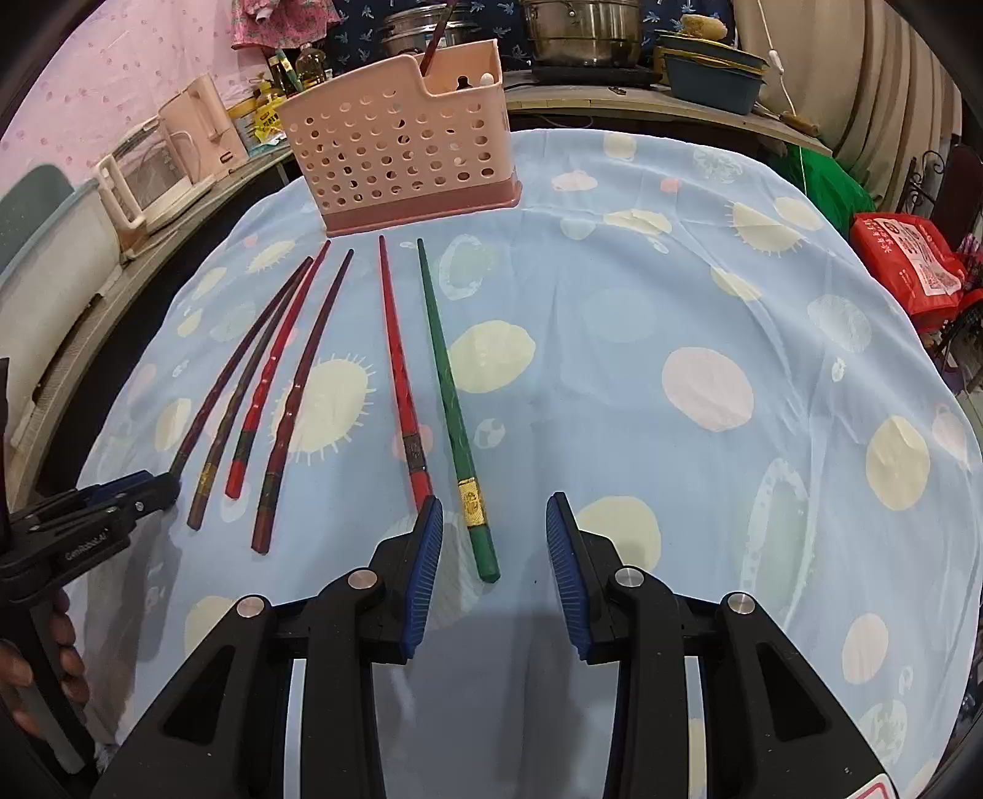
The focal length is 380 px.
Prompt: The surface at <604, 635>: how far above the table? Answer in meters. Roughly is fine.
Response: 0.06 meters

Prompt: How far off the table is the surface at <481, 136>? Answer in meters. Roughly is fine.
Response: 0.06 meters

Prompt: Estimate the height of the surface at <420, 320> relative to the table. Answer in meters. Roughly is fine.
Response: 0.00 meters

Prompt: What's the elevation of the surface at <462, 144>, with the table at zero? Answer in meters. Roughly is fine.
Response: 0.06 meters

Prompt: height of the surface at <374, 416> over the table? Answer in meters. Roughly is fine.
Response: 0.00 meters

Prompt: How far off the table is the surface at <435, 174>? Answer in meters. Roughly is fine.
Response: 0.04 meters

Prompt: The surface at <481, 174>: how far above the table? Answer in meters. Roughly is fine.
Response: 0.03 meters

